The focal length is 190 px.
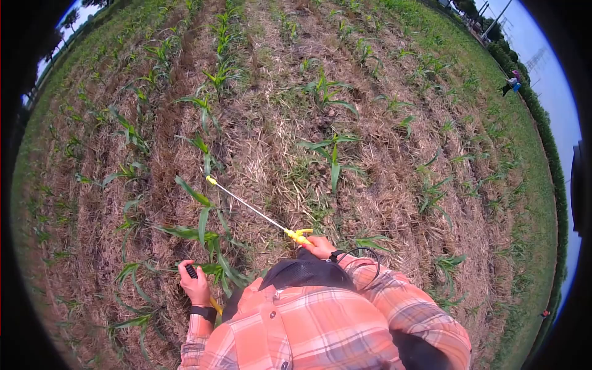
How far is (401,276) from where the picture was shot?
320mm

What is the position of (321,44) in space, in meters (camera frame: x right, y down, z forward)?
(0.285, -1.732, 1.759)

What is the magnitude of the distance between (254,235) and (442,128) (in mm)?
2445

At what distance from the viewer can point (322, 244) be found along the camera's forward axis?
1.813 feet

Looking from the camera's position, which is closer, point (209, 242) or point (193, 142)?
point (209, 242)

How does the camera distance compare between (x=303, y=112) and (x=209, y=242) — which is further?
(x=303, y=112)

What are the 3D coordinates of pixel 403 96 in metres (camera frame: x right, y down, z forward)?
(1.275, -1.122, 1.819)

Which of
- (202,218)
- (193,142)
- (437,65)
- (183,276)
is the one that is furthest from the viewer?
(437,65)

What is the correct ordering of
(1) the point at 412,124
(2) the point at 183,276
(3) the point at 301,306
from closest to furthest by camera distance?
(3) the point at 301,306
(2) the point at 183,276
(1) the point at 412,124

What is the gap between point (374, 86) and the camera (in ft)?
6.102

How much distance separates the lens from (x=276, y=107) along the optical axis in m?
1.505

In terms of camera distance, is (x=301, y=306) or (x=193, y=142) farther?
(x=193, y=142)

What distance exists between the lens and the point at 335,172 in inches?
43.70

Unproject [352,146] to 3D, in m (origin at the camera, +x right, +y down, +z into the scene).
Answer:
(0.437, -0.337, 1.426)

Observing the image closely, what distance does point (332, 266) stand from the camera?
14.97 inches

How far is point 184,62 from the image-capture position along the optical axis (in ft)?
4.699

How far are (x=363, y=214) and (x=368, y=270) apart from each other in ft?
3.211

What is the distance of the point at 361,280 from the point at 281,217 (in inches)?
34.45

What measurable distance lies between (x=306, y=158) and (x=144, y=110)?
1.612 meters

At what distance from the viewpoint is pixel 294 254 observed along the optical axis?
1181mm

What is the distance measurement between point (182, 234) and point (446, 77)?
4268 mm

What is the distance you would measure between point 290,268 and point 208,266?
708 mm

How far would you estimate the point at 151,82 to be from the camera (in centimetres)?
125.4
